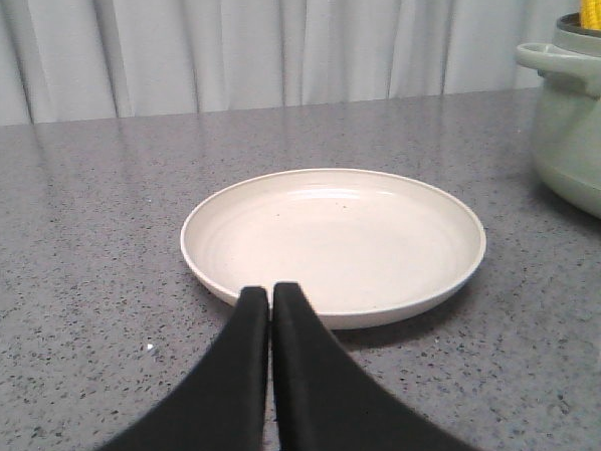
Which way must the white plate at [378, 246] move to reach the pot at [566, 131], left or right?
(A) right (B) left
A
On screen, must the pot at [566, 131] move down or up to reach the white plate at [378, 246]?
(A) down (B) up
A
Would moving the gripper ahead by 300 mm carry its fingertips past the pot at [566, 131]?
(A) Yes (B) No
A
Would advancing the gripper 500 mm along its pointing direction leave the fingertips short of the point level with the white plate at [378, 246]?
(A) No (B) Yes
A
